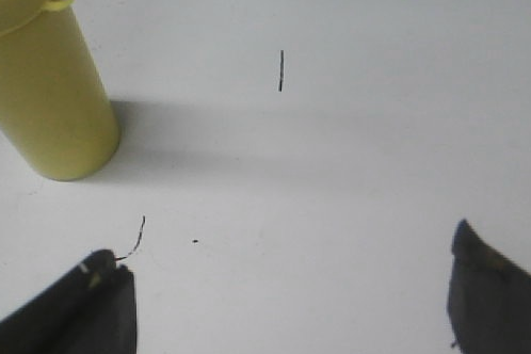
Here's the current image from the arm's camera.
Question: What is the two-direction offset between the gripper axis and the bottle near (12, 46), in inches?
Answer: 4.7 inches left, then 1.1 inches up

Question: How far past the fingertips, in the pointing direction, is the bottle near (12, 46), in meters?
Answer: 0.129 meters

